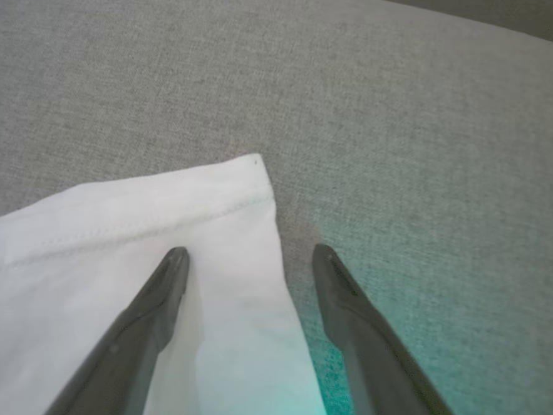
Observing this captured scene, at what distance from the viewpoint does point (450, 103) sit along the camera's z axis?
12.7 centimetres

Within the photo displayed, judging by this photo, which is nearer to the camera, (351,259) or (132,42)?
(351,259)

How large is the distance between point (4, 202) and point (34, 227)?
17 mm

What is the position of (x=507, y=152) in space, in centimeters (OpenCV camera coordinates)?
(8.4, -2.0, 12.1)

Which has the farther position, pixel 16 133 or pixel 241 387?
pixel 16 133

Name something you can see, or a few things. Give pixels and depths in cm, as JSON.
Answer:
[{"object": "white sleeve", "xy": [31, 262], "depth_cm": 9.5}]

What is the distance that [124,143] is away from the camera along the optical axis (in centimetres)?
11.2

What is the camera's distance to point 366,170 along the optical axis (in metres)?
0.114

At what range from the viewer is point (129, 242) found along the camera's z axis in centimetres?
9.9

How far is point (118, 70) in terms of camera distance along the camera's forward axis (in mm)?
122

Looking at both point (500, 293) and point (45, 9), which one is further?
point (45, 9)

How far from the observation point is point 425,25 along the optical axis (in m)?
0.141

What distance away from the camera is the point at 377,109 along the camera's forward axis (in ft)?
0.404

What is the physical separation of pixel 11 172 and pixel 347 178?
12.3 centimetres

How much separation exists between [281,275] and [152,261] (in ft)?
0.143

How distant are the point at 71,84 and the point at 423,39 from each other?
14.5cm

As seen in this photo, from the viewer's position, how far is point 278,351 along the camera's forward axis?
0.304 feet

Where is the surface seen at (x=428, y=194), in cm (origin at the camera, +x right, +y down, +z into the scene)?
(5.2, -0.4, 11.3)
